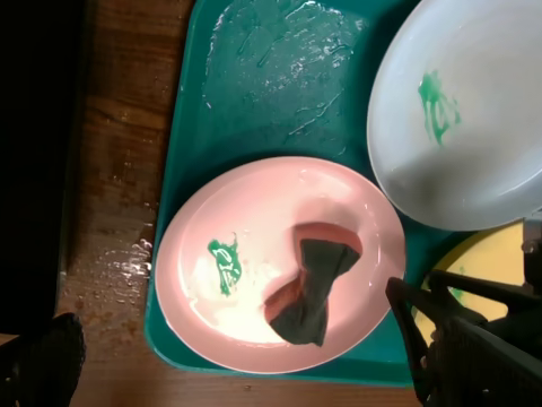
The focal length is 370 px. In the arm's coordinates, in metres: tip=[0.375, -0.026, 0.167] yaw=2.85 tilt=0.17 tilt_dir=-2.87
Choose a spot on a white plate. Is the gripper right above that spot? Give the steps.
White plate: pixel (517, 57)
Going straight down, the gripper lands at: (226, 164)
Offset right in the picture: about 0.201 m
Offset up in the picture: about 0.074 m
Picture right, in the arm's axes = (cos(yaw), sin(yaw)) = (cos(2.85), sin(2.85)) = (-0.958, 0.287)
Picture up, in the arm's axes = (-sin(yaw), cos(yaw)) = (-0.287, -0.958)
Move = offset right * picture right + offset up * picture up = 0.201 * (-0.958, 0.287) + 0.074 * (-0.287, -0.958) = (-0.214, -0.013) m
Target = tip + move = (0.375, -0.026) + (-0.214, -0.013) = (0.161, -0.039) m
Distance to move = sqrt((-0.214)^2 + (-0.013)^2) = 0.214 m
Lined up (within 0.02 m)? 0.214 >= 0.02, so no
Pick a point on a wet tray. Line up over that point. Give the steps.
Wet tray: pixel (281, 58)
Going straight down, the gripper lands at: (226, 164)
Offset right in the picture: about 0.037 m
Offset up in the picture: about 0.069 m
Picture right, in the arm's axes = (cos(yaw), sin(yaw)) = (cos(2.85), sin(2.85)) = (-0.958, 0.287)
Picture up, in the arm's axes = (-sin(yaw), cos(yaw)) = (-0.287, -0.958)
Move = offset right * picture right + offset up * picture up = 0.037 * (-0.958, 0.287) + 0.069 * (-0.287, -0.958) = (-0.055, -0.055) m
Target = tip + move = (0.375, -0.026) + (-0.055, -0.055) = (0.320, -0.081) m
Distance to move = sqrt((-0.055)^2 + (-0.055)^2) = 0.078 m
Lined up before the move (within 0.02 m)? 0.078 >= 0.02, so no
